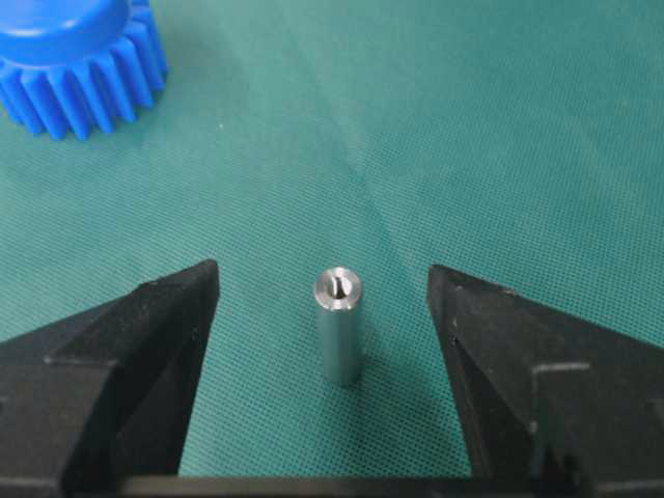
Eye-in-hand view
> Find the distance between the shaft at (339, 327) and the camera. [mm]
Around 164 mm.
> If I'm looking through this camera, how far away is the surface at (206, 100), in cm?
Around 26.1 cm.
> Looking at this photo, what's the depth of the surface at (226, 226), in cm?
Around 22.9 cm.
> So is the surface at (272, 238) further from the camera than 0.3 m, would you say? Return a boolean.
False
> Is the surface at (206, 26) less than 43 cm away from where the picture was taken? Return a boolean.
True
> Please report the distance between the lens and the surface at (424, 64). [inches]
Around 10.6 in.
